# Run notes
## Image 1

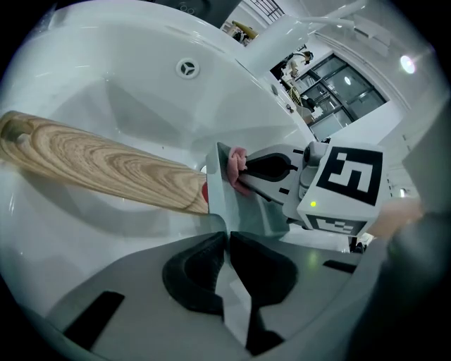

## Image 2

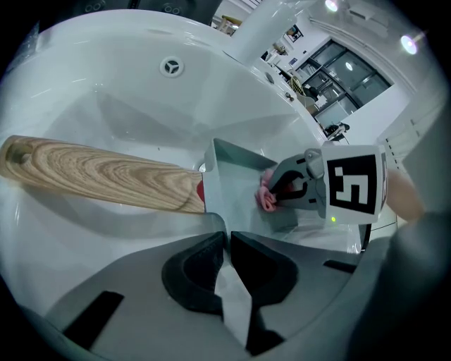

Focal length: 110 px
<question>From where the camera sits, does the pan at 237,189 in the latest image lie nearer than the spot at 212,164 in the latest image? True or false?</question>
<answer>false</answer>
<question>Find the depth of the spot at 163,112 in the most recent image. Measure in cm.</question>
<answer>12.5</answer>
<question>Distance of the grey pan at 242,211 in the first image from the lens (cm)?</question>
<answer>17.6</answer>
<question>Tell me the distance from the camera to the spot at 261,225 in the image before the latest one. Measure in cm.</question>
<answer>18.9</answer>
